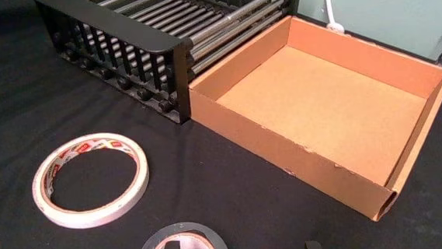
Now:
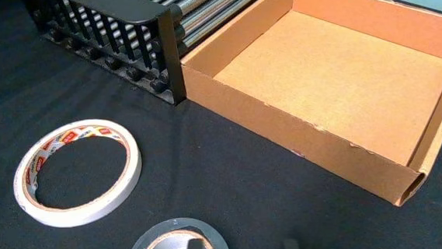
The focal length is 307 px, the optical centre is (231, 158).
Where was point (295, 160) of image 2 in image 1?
[287, 178]
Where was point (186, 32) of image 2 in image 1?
[195, 60]
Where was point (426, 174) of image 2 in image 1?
[397, 193]
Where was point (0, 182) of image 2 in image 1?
[18, 186]
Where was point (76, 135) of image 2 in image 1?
[89, 146]
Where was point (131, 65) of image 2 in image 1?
[142, 86]
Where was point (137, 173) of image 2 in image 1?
[145, 182]
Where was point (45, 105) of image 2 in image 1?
[60, 118]
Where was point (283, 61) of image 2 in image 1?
[278, 90]
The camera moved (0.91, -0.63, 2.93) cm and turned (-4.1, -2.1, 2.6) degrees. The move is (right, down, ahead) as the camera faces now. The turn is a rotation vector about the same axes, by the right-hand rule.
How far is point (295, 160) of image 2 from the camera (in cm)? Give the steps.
In image 1: (287, 178)
Lens distortion: small
With the camera's turn undone = (287, 178) rotated by (4.1, 2.1, -2.6) degrees = (299, 153)
Parallax in y = 153 - 160 = -7 px, too small to triangulate
Estimated depth ≈ 23.8 cm
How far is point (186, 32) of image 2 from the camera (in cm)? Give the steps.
In image 1: (195, 60)
Lens distortion: small
With the camera's turn undone = (195, 60) rotated by (4.1, 2.1, -2.6) degrees = (201, 37)
Parallax in x = 201 - 186 = 15 px
Pixels from centre = 201 - 231 = -30 px
Depth = (focal length * move right - pixels from centre * move ahead) / parallax = (307 * 0.91 - (-30) * 2.93) / 15 = (279.37 - (-87.9)) / 15 = 367.27 / 15 = 24.5 cm
